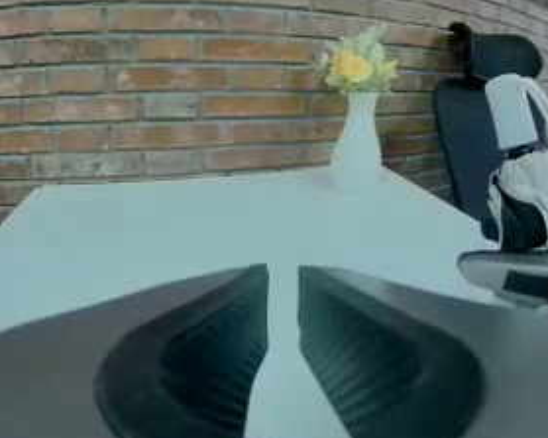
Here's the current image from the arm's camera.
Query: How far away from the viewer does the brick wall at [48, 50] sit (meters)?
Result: 0.434
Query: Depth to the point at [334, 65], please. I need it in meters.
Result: 0.465
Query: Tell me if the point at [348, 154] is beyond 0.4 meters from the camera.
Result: Yes.
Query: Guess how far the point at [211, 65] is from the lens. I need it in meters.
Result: 0.536
